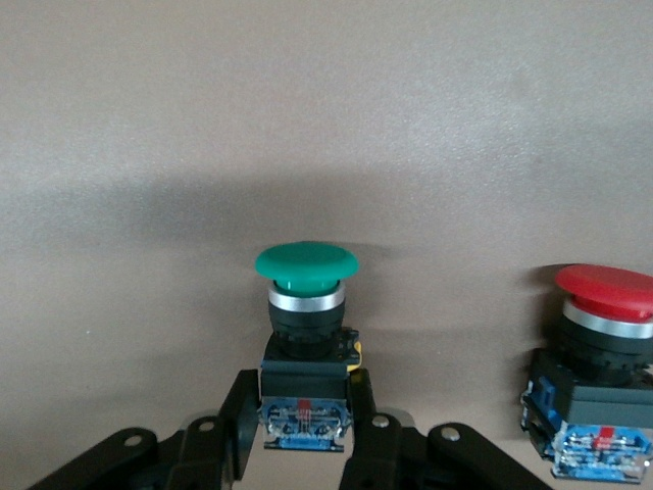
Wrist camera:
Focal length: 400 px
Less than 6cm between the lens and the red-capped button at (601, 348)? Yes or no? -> No.
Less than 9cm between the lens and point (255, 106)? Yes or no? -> No.
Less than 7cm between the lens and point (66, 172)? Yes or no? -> No.
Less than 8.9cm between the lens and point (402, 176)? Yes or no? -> No.
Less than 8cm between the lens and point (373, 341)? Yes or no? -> No.
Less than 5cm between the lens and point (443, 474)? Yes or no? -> No.
